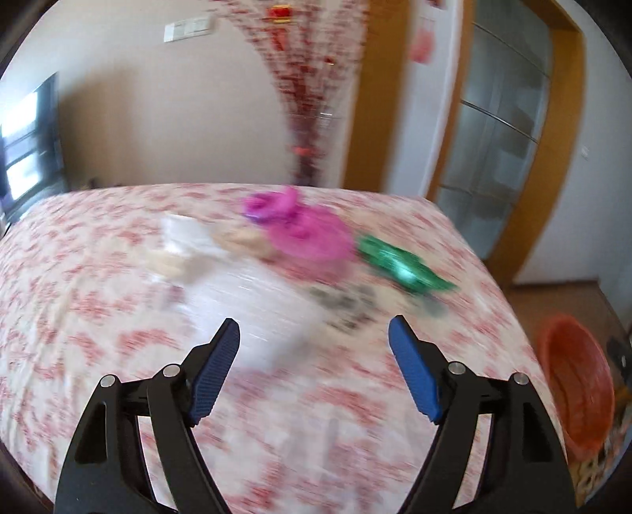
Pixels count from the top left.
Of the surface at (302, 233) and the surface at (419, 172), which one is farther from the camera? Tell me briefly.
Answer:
The surface at (419, 172) is deeper.
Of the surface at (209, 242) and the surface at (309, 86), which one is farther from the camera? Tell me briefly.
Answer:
The surface at (309, 86) is deeper.
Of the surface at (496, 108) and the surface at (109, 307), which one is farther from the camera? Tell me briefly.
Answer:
The surface at (496, 108) is deeper.
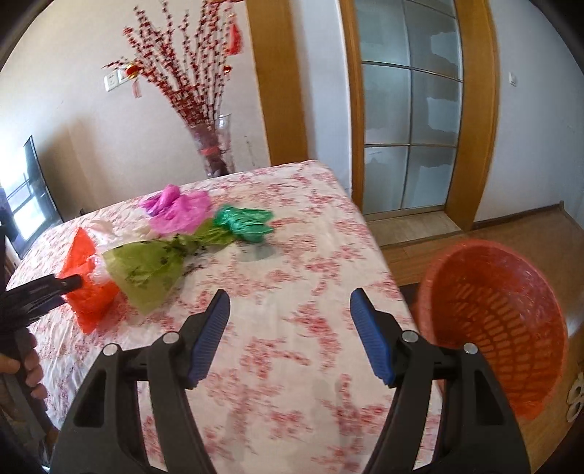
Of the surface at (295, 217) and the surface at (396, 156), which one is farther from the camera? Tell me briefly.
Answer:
The surface at (396, 156) is deeper.
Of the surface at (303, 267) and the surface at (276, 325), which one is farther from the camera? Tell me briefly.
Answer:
The surface at (303, 267) is deeper.
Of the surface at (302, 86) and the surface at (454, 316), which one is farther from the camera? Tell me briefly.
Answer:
The surface at (302, 86) is deeper.
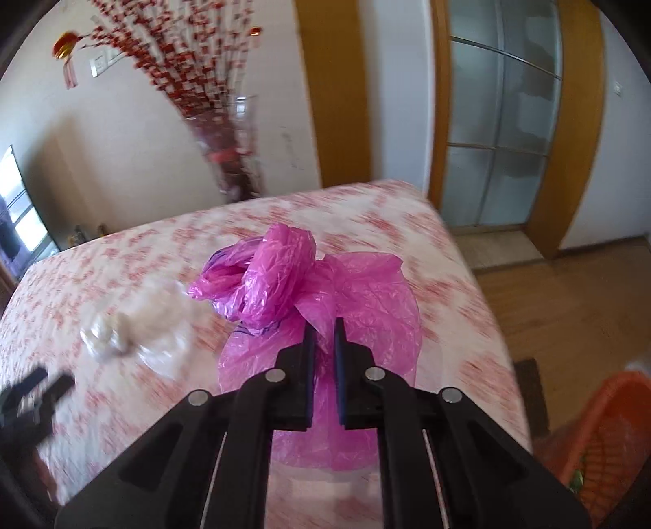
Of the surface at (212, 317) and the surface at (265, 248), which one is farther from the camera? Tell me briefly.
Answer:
The surface at (212, 317) is deeper.
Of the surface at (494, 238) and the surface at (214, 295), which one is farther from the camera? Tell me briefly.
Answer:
The surface at (494, 238) is deeper.
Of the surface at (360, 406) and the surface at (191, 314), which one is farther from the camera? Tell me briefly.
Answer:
The surface at (191, 314) is deeper.
